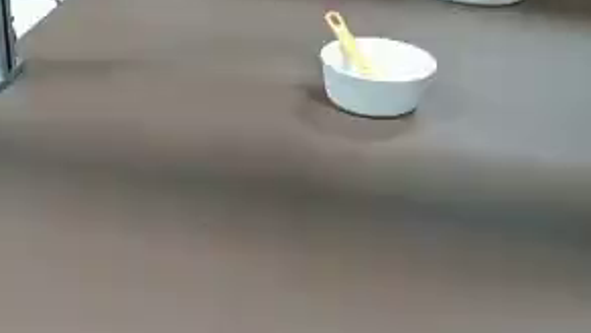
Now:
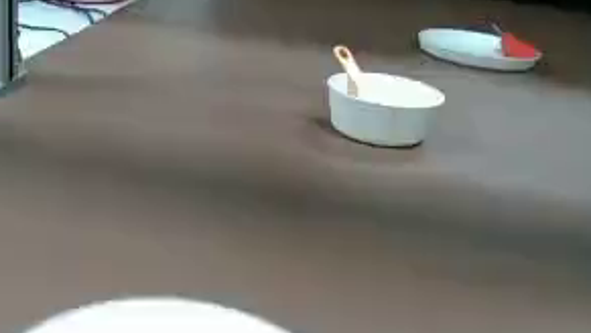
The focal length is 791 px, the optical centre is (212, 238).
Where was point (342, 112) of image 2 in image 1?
[337, 87]
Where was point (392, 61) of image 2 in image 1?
[385, 6]
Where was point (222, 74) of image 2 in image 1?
[216, 39]
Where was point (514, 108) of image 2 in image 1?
[507, 55]
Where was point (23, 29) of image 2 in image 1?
[14, 3]
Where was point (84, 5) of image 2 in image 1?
out of view
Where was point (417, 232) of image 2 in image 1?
[413, 221]
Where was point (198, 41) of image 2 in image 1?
out of view
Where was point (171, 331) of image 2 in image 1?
out of view
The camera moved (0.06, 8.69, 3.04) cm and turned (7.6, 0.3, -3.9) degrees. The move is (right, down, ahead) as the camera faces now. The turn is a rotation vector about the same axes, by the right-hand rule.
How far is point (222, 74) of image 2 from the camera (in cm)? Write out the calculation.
In image 1: (216, 39)
Lens distortion: small
With the camera's turn undone = (216, 39) rotated by (-7.6, -0.3, 3.9) degrees = (221, 148)
Parallax in y = 148 - 74 = 74 px
Pixels from centre = 148 - 238 = -90 px
Depth = (focal length * move down - pixels from centre * move ahead) / parallax = (791 * 8.69 - (-90) * 3.04) / 74 = (6873.79 - (-273.6)) / 74 = 7147.39 / 74 = 96.6 cm
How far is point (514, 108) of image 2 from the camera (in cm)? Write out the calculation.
In image 1: (507, 55)
Lens distortion: small
With the camera's turn undone = (507, 55) rotated by (-7.6, -0.3, 3.9) degrees = (505, 183)
Parallax in y = 183 - 108 = 75 px
Pixels from centre = 183 - 238 = -55 px
Depth = (focal length * move down - pixels from centre * move ahead) / parallax = (791 * 8.69 - (-55) * 3.04) / 75 = (6873.79 - (-167.2)) / 75 = 7040.99 / 75 = 93.9 cm
